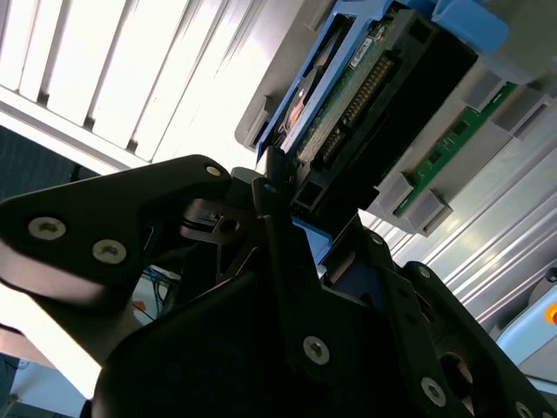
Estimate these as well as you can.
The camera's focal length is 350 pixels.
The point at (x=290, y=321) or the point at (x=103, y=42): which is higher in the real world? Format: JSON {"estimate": "point at (x=290, y=321)"}
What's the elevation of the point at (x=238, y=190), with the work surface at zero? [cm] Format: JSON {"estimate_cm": 18.9}
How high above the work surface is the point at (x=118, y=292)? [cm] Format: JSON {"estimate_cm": 24.3}
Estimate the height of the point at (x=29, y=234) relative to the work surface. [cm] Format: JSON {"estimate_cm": 23.9}
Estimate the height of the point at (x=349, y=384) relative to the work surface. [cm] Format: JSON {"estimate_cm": 25.0}
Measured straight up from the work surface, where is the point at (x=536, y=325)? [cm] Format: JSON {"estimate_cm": 4.0}
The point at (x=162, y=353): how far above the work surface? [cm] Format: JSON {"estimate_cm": 25.3}
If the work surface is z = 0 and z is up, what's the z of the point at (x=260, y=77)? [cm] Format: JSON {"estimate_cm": 0.0}
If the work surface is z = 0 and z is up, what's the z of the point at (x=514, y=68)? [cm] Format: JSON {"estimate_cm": 14.4}
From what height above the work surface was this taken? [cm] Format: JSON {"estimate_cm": 29.1}
